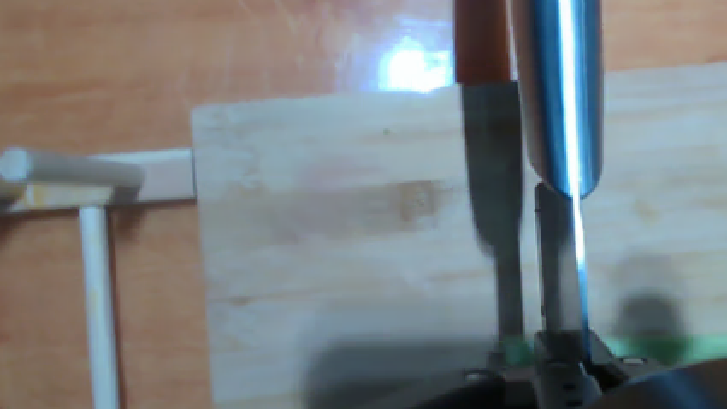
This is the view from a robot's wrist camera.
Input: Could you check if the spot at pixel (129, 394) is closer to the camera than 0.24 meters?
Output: nope
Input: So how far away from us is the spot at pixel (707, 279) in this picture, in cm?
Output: 28.9 centimeters
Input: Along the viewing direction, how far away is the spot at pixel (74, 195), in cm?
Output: 29.7 centimeters
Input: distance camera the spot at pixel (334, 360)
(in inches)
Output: 11.6 inches
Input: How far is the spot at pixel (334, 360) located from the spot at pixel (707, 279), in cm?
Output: 14.6 centimeters
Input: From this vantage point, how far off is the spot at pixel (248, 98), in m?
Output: 0.315 meters
